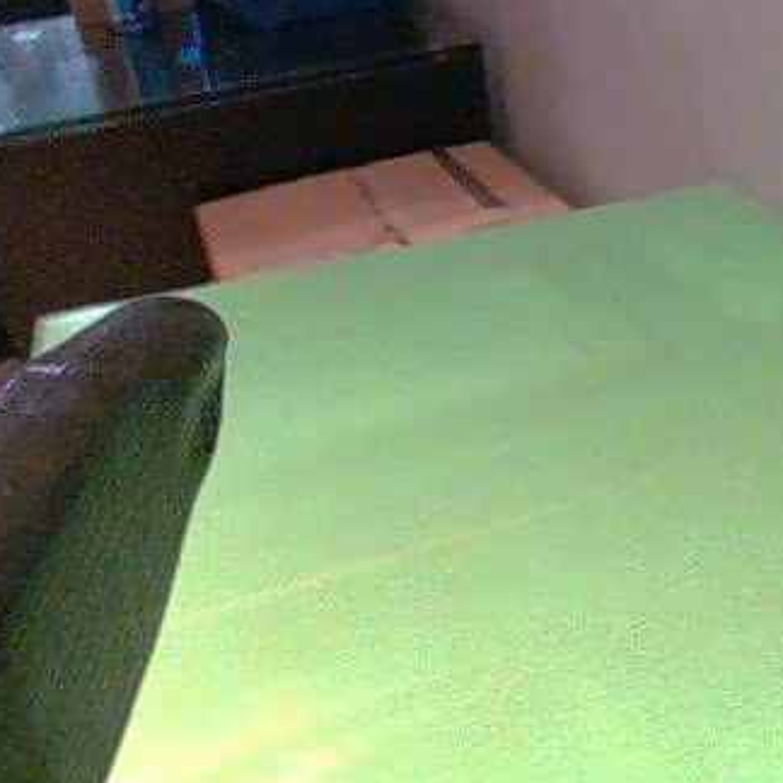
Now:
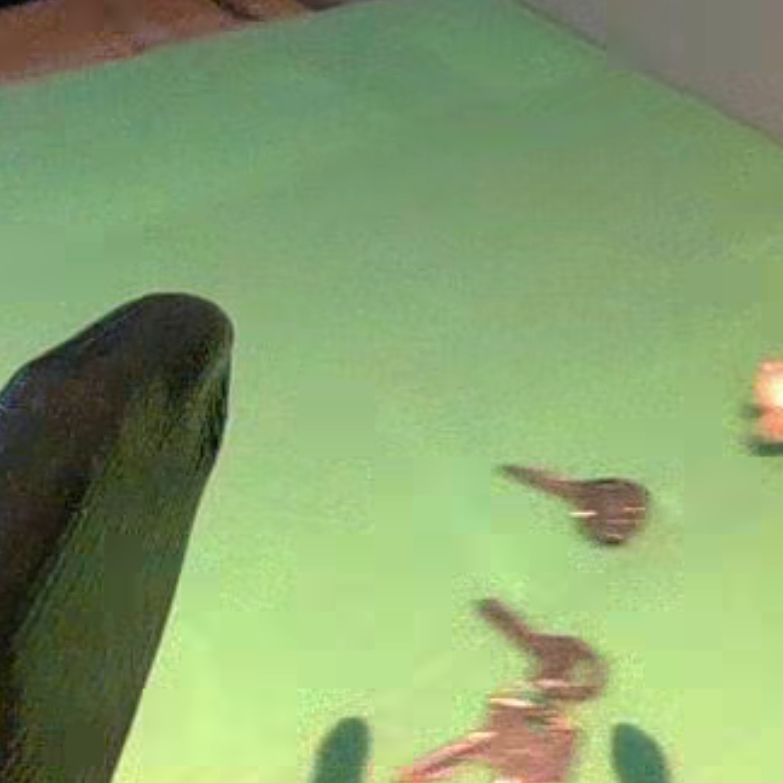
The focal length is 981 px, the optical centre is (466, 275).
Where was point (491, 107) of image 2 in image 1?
[730, 331]
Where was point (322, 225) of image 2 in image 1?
[531, 458]
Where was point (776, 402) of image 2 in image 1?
out of view
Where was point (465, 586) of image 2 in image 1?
out of view
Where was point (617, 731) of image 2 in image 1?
out of view
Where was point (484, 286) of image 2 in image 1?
[700, 551]
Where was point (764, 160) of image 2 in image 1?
out of view
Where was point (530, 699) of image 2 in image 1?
out of view
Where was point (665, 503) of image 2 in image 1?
out of view
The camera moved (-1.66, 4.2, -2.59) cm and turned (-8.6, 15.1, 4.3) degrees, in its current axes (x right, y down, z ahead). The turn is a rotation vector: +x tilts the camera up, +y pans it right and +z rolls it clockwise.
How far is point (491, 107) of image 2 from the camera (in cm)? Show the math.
Same point in image 1: (730, 331)
Lens distortion: small
Corrected for the turn = (730, 331) rotated by (8.6, -15.1, -4.3) degrees = (463, 174)
Disparity in y = 174 − 107 = 67 px
Pixels from centre = 174 − 275 = -101 px
Depth = (focal length × move down − pixels from centre × move ahead) / disparity = (981 × 4.2 − (-101) × (-2.59)) / 67 = (4120.2 − 261.59) / 67 = 3858.61 / 67 = 57.6 cm
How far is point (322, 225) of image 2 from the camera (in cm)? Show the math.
Same point in image 1: (531, 458)
Lens distortion: small
Corrected for the turn = (531, 458) rotated by (8.6, -15.1, -4.3) degrees = (279, 314)
Disparity in y = 314 − 225 = 89 px
Pixels from centre = 314 − 275 = 39 px
Depth = (focal length × move down − pixels from centre × move ahead) / disparity = (981 × 4.2 − 39 × (-2.59)) / 89 = (4120.2 − (-101.01)) / 89 = 4221.21 / 89 = 47.4 cm
